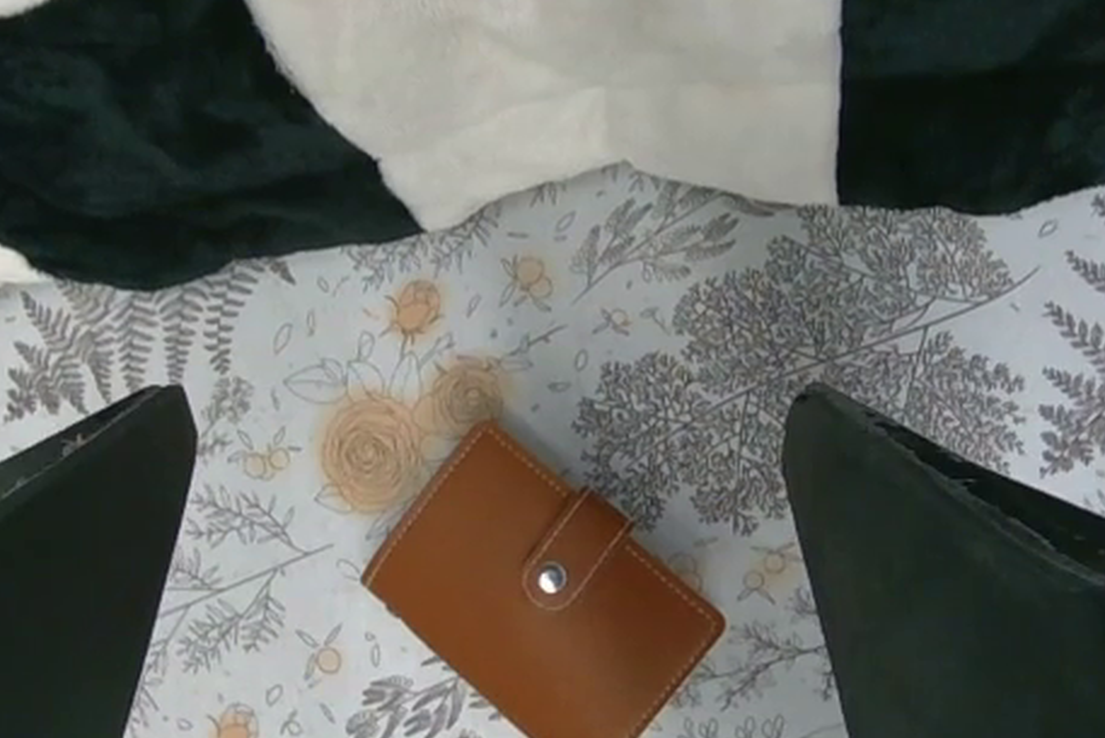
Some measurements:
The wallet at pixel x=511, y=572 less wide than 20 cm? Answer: yes
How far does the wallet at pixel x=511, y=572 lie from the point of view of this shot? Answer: 34.7 cm
